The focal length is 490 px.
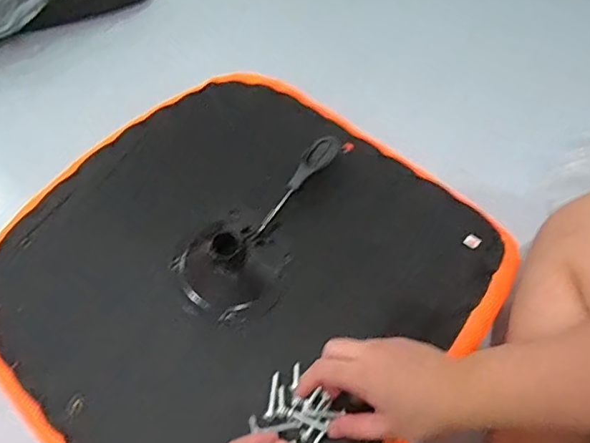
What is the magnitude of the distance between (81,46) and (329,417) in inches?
29.56

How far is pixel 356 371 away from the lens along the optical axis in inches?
14.55

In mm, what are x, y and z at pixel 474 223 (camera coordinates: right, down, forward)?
(187, 2, 514)

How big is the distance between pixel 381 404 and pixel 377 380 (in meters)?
0.017

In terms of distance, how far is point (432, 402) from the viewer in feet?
1.129

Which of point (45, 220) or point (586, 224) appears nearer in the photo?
point (586, 224)

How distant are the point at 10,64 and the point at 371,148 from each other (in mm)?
631

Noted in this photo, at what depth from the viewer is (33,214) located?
1.813 ft

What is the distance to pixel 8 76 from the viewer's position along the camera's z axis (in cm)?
82.1

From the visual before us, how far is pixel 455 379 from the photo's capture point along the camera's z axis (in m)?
0.343

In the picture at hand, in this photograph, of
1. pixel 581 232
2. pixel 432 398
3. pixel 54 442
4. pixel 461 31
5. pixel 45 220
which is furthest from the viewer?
pixel 461 31

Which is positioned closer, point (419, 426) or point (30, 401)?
point (419, 426)

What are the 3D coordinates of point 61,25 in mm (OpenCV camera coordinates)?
(-389, -327, 825)

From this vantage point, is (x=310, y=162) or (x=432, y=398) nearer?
(x=432, y=398)

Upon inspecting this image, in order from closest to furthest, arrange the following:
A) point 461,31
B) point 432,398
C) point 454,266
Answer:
point 432,398 < point 454,266 < point 461,31

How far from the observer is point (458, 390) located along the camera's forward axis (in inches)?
13.35

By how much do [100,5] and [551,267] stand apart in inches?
31.38

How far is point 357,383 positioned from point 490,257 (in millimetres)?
209

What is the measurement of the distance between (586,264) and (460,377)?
136 mm

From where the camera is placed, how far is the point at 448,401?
0.340 meters

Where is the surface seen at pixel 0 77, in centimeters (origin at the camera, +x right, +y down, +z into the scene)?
(-48.5, -23.7, 81.5)

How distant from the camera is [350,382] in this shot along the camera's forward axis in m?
0.370

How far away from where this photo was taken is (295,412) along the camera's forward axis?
428 mm
